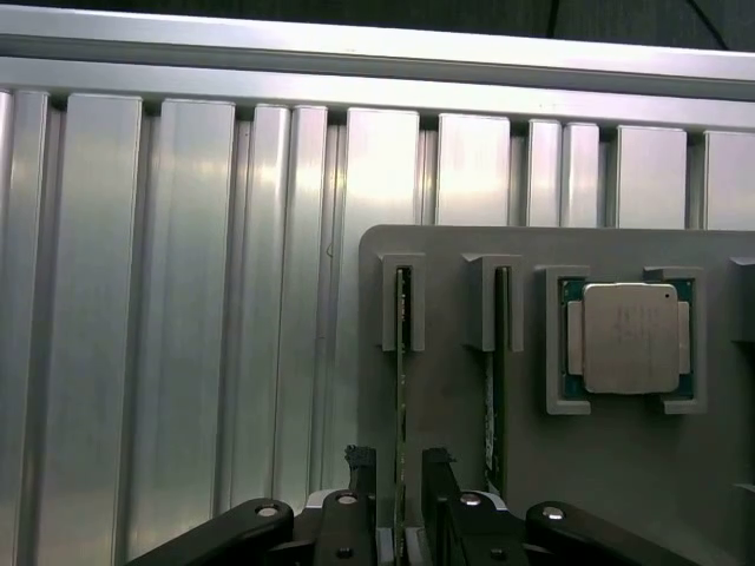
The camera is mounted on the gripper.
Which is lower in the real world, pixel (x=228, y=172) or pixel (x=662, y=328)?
Pixel (x=228, y=172) is lower.
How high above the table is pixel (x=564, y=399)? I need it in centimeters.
Its height is 1.7 cm.
